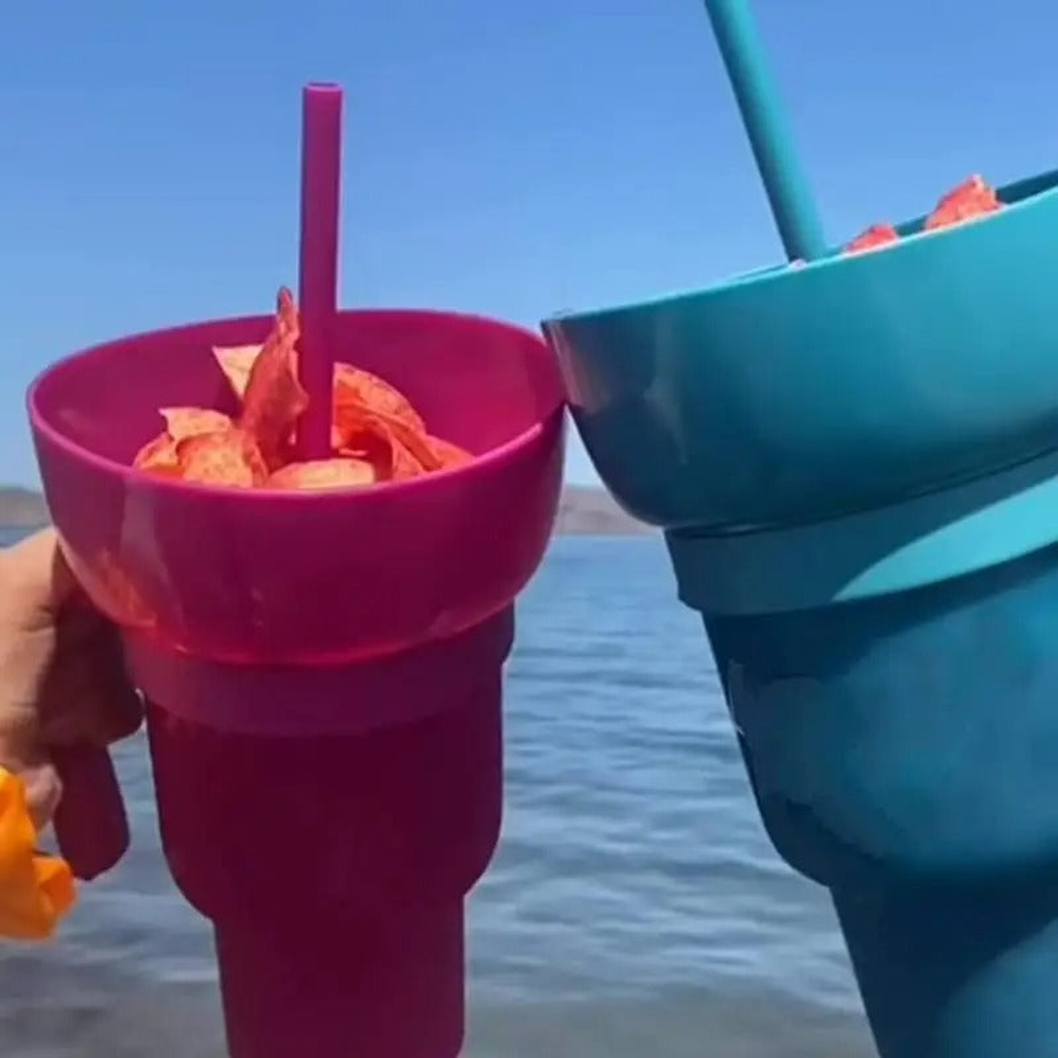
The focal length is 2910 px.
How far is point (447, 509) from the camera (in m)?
0.757
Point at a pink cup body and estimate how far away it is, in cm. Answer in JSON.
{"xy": [320, 667], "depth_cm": 77.8}
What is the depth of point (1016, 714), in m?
0.736
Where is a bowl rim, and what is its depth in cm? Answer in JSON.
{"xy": [287, 495], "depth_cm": 73.9}
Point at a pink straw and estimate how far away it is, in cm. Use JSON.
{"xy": [319, 262], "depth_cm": 80.7}
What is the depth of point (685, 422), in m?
0.718
